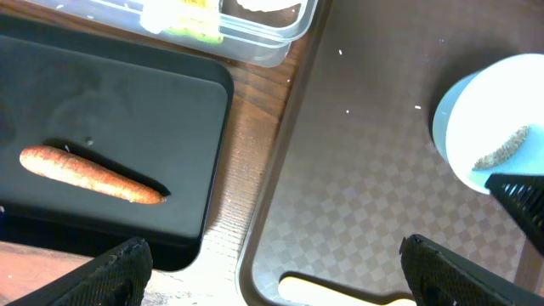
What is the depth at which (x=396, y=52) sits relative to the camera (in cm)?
29.0

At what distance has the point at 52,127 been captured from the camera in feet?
0.888

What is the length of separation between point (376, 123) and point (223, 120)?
0.158 meters

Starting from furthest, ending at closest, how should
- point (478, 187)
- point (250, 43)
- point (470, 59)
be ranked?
point (470, 59)
point (478, 187)
point (250, 43)

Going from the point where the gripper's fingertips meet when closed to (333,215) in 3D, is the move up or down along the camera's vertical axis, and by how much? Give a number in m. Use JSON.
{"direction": "down", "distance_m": 0.030}

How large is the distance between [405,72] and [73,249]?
1.211 feet

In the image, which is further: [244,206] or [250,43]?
[244,206]

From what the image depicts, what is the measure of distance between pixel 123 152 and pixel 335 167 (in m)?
0.213

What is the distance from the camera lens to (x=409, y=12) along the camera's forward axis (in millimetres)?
292

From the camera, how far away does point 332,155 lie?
28.4cm

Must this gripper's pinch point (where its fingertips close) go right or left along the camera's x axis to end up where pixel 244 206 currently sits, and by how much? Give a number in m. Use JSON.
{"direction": "left", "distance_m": 0.029}

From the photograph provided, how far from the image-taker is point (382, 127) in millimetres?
287

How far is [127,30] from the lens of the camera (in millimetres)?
273

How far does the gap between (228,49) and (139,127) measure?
117mm

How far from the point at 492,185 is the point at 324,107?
0.164m

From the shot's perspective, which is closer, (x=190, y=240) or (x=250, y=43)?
(x=250, y=43)

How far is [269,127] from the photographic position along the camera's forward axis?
0.283 metres

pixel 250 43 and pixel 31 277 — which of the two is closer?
pixel 250 43

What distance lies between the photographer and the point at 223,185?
0.918ft

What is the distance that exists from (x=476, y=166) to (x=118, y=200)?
36.6 centimetres

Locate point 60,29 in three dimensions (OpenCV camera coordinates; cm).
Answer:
(-20.3, -11.8, 26.0)

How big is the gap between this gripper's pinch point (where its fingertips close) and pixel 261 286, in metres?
0.209

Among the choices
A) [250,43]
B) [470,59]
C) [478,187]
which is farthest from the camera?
[470,59]

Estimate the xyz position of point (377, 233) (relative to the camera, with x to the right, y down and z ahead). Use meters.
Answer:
(0.107, 0.082, 0.285)

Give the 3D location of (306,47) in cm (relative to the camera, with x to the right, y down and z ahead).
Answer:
(3.3, -11.0, 28.4)

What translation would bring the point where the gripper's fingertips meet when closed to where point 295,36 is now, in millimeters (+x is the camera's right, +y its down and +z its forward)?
(16, -115, 94)

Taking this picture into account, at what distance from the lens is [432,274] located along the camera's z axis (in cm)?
7.6
